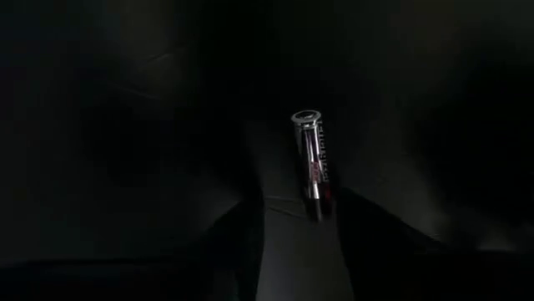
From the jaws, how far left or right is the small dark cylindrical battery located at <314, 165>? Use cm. Right: 0.6 cm
